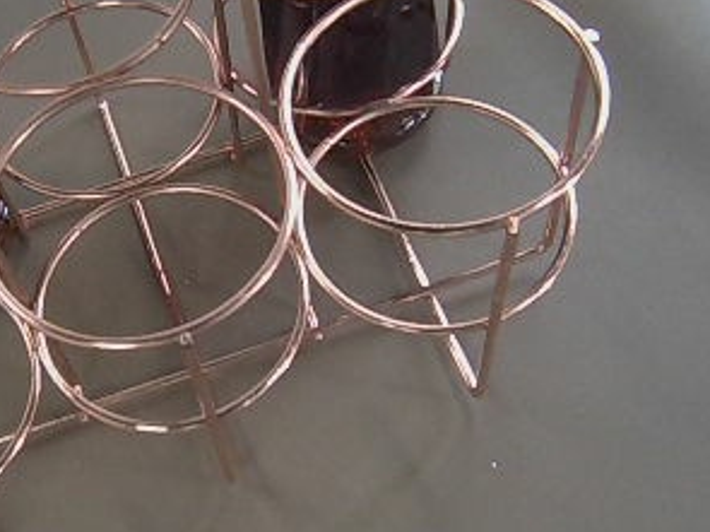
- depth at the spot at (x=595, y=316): 40 centimeters
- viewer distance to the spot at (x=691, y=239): 42 centimeters
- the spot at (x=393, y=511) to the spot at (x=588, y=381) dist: 8 centimeters
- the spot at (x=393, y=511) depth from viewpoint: 37 centimeters
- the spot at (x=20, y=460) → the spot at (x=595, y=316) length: 21 centimeters
